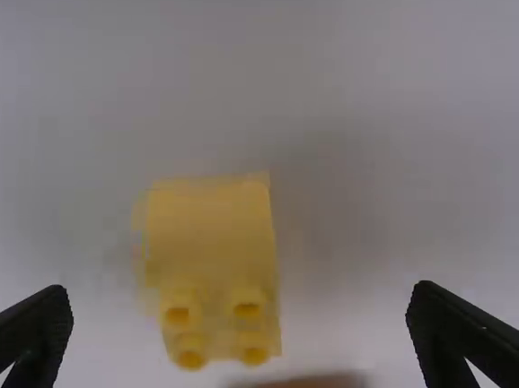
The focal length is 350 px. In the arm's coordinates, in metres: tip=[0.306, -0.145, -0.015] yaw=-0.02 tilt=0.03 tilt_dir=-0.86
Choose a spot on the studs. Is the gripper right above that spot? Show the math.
Studs: pixel (249, 308)
Spot straight below the gripper: (241, 303)
Offset right in the picture ≈ 0.002 m
Offset up in the picture ≈ 0.003 m
Picture right, in the arm's axes = (cos(yaw), sin(yaw)) = (cos(-0.02), sin(-0.02)) = (1.000, -0.020)
Picture up, in the arm's axes = (-sin(yaw), cos(yaw)) = (0.020, 1.000)
Move = offset right × picture right + offset up × picture up = 0.002 × (1.000, -0.020) + 0.003 × (0.020, 1.000) = (0.002, 0.003) m
Target = tip + move = (0.306, -0.145) + (0.002, 0.003) = (0.308, -0.142) m
Distance to move = √(0.002² + 0.003²) = 0.004 m
Lined up (within 0.02 m)? 0.004 < 0.02, so yes
